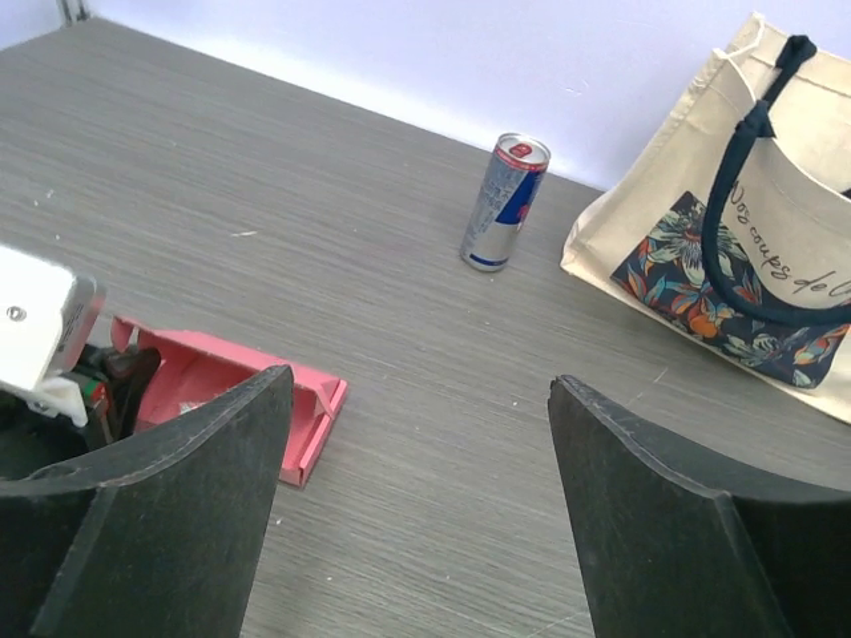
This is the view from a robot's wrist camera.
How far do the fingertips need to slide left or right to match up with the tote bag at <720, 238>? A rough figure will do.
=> right by 10 in
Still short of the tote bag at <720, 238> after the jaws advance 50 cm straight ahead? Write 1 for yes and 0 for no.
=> 0
